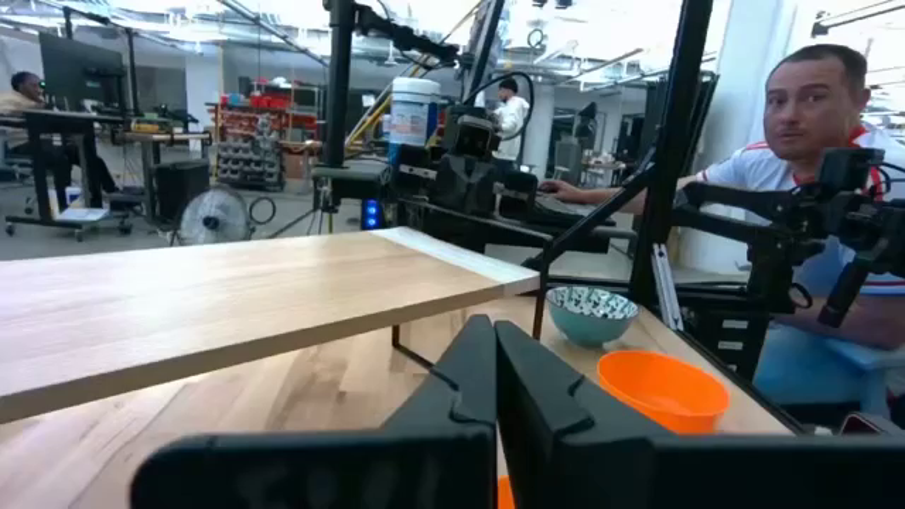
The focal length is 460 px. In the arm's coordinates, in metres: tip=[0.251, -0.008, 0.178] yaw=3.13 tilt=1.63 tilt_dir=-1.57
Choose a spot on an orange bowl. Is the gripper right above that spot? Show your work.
Orange bowl: at (663, 389)
Going straight down, the gripper lands: below the picture
Gap right in the picture ~ 0.213 m
Gap up in the picture ~ 0.303 m
Picture right, in the arm's axes = (cos(yaw), sin(yaw)) = (cos(3.13), sin(3.13)) = (-1.000, 0.012)
Picture up, in the arm's axes = (-sin(yaw), cos(yaw)) = (-0.012, -1.000)
Move = gap right * picture right + gap up * picture up = 0.213 * (-1.000, 0.012) + 0.303 * (-0.012, -1.000) = (-0.217, -0.300) m
Target = tip + move = (0.251, -0.008) + (-0.217, -0.300) = (0.034, -0.308) m
Length of the move = sqrt((-0.217)**2 + (-0.300)**2) = 0.370 m
Lined up (within 0.02 m)? 0.370 >= 0.02, so no
